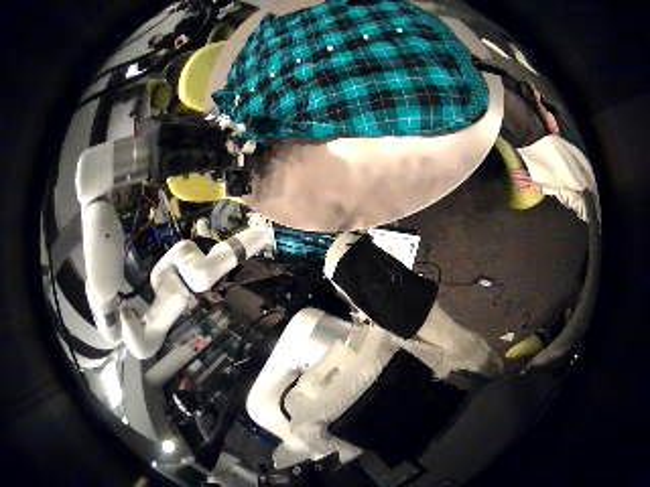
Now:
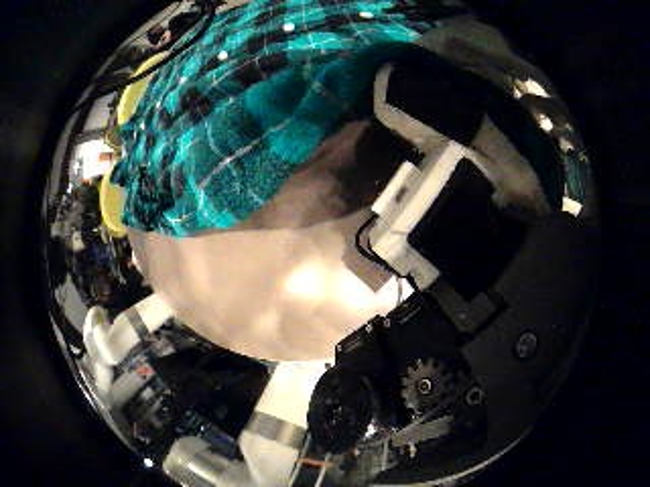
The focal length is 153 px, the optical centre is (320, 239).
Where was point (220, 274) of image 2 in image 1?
[362, 162]
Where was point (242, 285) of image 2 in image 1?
[378, 164]
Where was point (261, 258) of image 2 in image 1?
[392, 146]
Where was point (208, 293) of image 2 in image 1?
[346, 180]
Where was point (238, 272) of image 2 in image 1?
[377, 157]
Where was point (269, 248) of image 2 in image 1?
[396, 140]
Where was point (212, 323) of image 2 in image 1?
[339, 209]
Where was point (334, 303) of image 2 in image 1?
[428, 164]
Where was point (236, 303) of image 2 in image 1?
[370, 178]
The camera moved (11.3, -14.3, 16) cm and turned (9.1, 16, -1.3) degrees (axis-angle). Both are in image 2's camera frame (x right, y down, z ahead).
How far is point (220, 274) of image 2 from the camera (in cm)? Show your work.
Same point in image 1: (362, 162)
Lens distortion: too large to triangulate
Depth ≈ 14.6 cm
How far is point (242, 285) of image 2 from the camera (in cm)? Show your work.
Same point in image 1: (378, 164)
Lens distortion: too large to triangulate
Depth ≈ 14.1 cm
